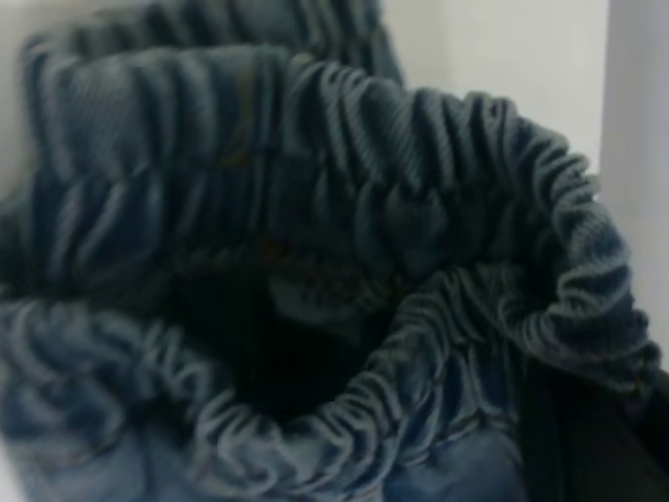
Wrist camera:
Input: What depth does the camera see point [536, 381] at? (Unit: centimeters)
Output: 11.8 cm
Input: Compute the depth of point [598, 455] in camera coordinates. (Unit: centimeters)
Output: 9.2 cm
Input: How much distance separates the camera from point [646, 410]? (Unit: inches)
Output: 4.1 in
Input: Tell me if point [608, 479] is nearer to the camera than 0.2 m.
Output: Yes
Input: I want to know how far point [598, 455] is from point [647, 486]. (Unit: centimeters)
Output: 0.8 cm
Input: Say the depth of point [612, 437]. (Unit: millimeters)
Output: 97 mm
